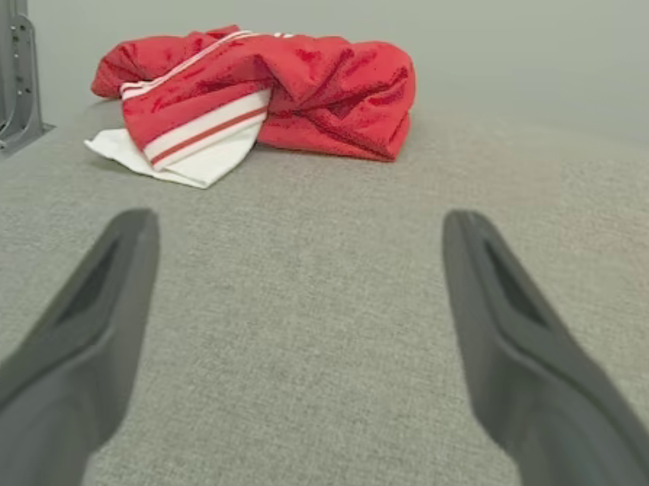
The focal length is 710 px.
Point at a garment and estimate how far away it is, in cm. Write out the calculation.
Position in the image: (225, 89)
Endpoints: (125, 118), (414, 80)
Apparent size = sqrt((414 - 125)^2 + (118 - 80)^2) = 291 px
Actual size: about 17.0 cm
Depth = focal length * actual size / apparent size = 710 * 17.0 / 291 = 41.5 cm
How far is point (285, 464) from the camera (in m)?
0.239
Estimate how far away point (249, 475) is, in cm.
23.6
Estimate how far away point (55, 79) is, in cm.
93.1
